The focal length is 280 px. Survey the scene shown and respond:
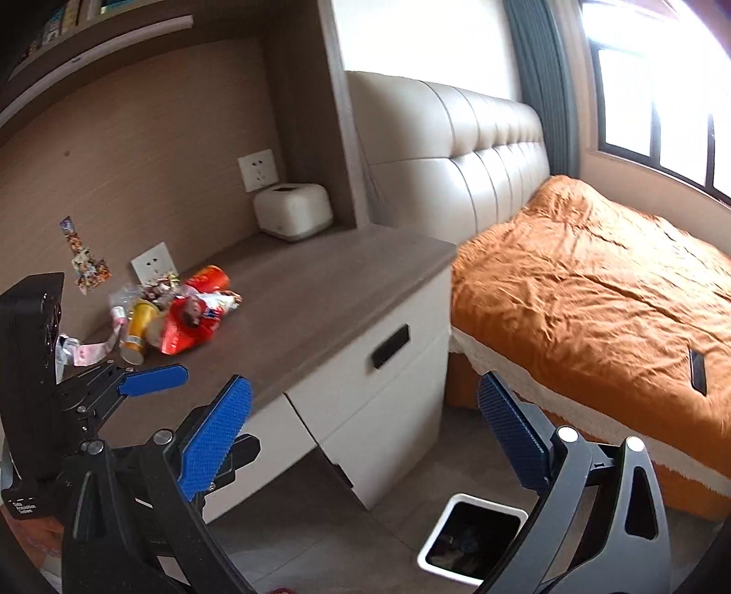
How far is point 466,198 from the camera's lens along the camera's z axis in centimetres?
78.8

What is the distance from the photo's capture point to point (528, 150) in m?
1.22

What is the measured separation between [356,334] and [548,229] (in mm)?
1127

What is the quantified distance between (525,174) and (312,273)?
1.29m

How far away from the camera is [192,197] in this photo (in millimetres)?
474

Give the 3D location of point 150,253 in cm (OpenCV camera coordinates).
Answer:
(-43.3, -9.4, 44.1)

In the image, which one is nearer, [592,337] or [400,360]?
[400,360]

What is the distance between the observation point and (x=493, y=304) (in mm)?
690

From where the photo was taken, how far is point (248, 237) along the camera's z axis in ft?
1.95

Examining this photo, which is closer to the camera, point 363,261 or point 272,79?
point 363,261

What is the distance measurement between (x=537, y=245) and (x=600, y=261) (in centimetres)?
27.3

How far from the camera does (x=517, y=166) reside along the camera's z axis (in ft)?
3.52

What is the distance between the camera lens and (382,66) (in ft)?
2.12

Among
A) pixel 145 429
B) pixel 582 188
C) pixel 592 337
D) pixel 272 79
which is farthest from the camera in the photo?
pixel 582 188

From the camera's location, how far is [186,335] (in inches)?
11.16

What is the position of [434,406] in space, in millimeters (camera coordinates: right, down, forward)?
(175, 266, 653)

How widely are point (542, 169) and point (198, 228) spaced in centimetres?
184.6
